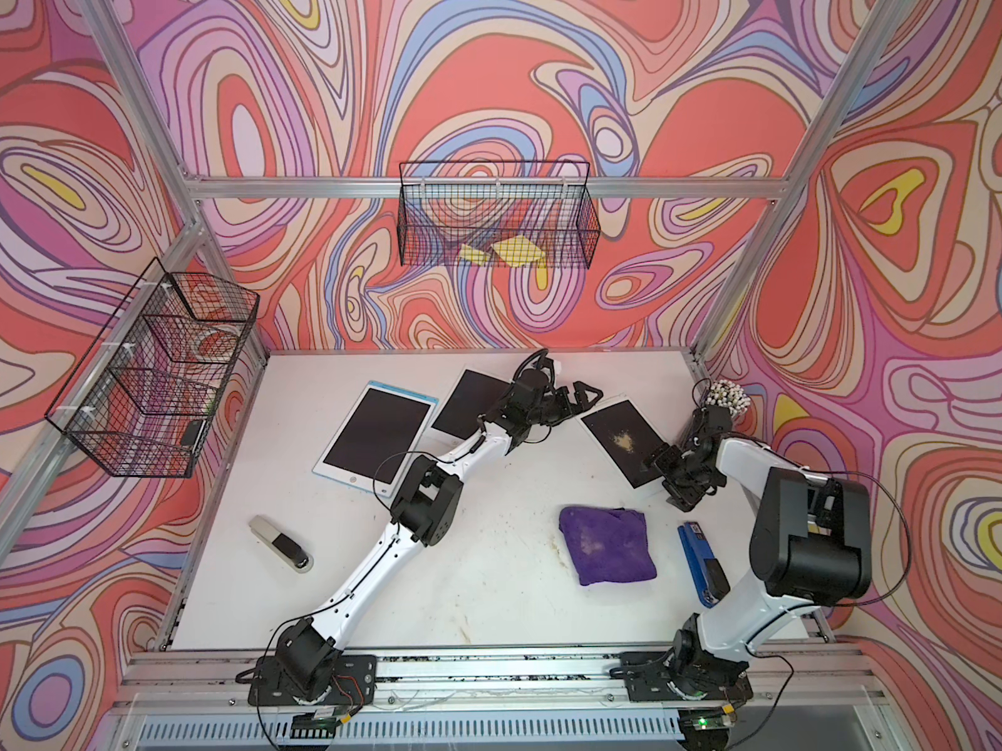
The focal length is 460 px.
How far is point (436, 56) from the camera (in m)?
0.776
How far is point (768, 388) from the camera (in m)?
1.002
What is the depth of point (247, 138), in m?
0.857
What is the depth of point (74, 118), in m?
0.665
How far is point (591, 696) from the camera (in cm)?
74.2
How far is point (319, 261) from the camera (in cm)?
106.3
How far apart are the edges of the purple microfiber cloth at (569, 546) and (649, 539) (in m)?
0.151
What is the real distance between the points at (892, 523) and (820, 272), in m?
0.448
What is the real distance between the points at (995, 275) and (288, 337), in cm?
130.2
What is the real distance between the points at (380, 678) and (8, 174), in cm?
87.8
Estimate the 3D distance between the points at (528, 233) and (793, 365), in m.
0.606
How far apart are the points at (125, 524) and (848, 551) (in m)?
1.017
